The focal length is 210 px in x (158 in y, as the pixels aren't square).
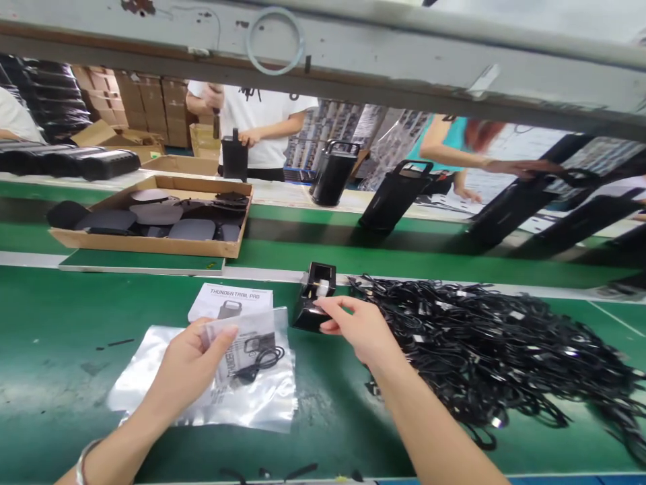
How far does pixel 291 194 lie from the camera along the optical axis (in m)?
0.874

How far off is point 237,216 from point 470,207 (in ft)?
3.744

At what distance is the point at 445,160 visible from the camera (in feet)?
2.601

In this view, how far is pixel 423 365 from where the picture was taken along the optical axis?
0.339m

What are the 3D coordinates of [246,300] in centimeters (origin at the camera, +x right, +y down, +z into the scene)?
(-13.0, 13.2, 34.2)

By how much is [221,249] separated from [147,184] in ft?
1.571

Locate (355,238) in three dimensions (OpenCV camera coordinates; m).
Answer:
(0.119, -0.019, 0.871)

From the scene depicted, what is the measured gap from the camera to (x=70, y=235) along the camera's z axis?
29.1 cm

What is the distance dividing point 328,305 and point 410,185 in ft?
1.749

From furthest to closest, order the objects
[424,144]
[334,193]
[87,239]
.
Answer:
[424,144] > [334,193] > [87,239]

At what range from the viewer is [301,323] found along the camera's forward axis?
1.128ft

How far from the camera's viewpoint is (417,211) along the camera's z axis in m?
0.984

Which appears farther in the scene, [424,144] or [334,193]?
[424,144]

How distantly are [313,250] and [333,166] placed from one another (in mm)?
426

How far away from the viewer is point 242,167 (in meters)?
0.790

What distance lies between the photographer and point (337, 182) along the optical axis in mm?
787

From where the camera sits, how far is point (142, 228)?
370 mm

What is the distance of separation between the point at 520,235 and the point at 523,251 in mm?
139

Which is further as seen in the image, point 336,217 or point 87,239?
point 336,217

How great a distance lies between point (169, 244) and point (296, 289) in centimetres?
27.3

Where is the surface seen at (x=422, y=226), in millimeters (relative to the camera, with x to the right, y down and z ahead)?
(394, -85, 981)

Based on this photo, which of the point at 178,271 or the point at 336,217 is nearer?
the point at 178,271

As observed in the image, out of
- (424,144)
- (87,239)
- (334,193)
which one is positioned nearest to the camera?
(87,239)
